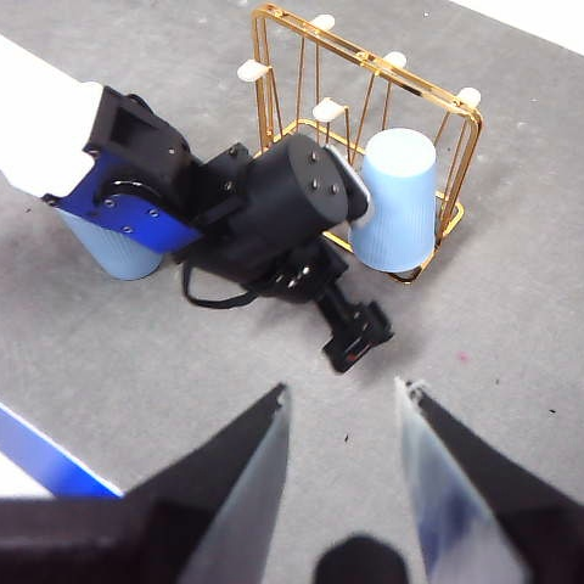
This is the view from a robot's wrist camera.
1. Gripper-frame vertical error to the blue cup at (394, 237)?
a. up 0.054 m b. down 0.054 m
b.
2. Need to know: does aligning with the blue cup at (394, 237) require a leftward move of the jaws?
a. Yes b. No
b.
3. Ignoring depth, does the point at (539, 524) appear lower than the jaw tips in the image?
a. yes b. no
a.
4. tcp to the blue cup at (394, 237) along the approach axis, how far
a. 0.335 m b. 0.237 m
a.
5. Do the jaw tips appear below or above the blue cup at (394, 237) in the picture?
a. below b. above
a.
